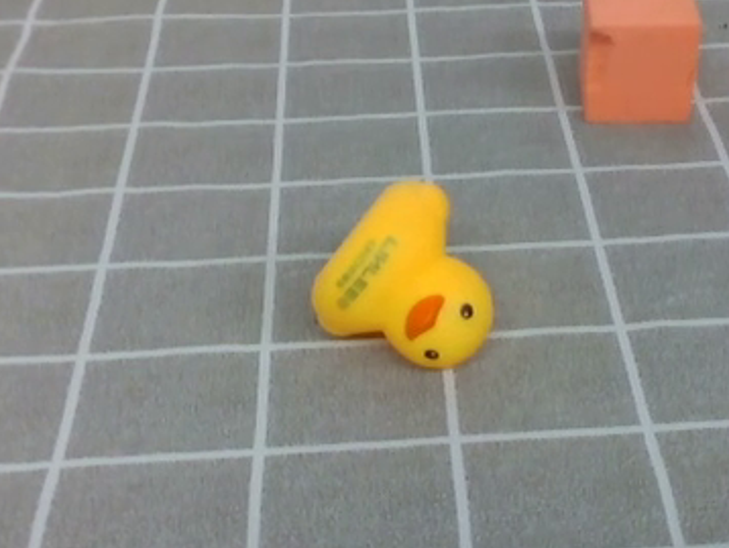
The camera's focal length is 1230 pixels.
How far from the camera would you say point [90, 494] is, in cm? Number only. 30.3
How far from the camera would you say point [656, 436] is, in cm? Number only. 30.6
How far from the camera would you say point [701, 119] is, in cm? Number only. 42.5
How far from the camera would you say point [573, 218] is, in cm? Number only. 38.3
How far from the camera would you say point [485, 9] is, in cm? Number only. 50.0
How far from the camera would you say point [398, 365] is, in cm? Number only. 33.3
